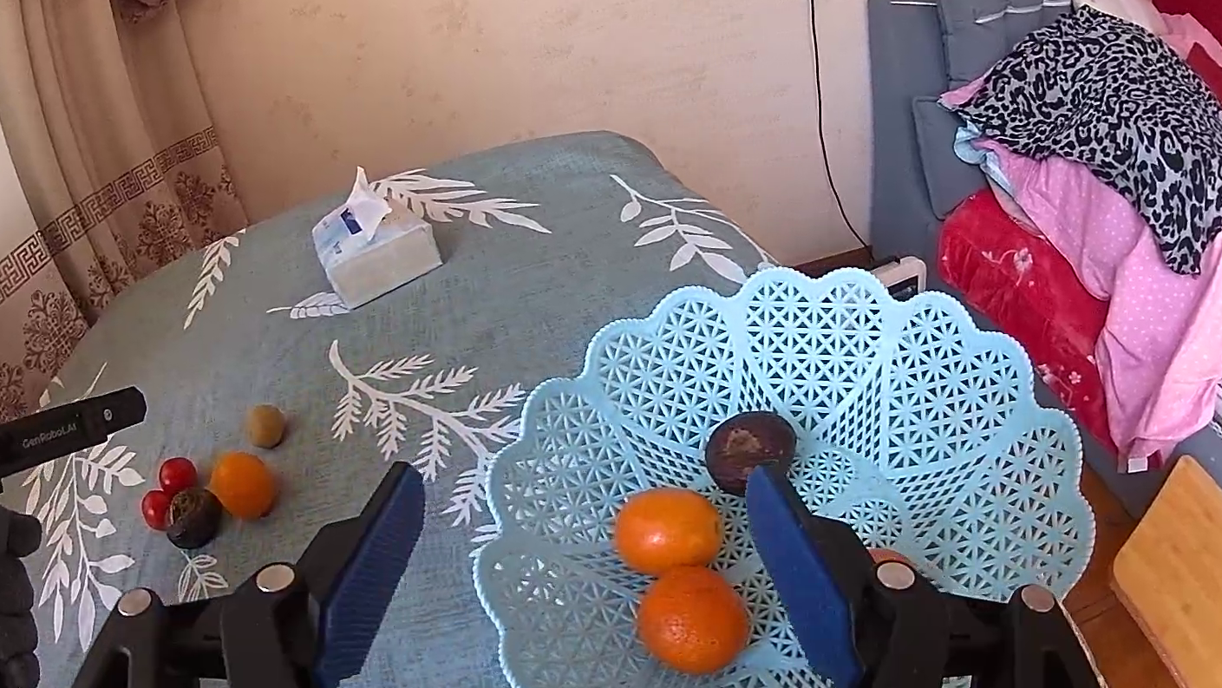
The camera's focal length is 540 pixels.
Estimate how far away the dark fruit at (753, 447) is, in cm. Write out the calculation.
Actual size ≈ 3.8 cm
Edges: (708, 472), (791, 427)
Apparent size = √((791 - 708)² + (472 - 427)²) = 94 px
Distance from the camera = focal length · actual size / apparent size = 540 · 3.8 / 94 = 21.8 cm
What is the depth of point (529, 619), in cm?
15.6
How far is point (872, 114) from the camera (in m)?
1.28
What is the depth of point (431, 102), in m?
1.09
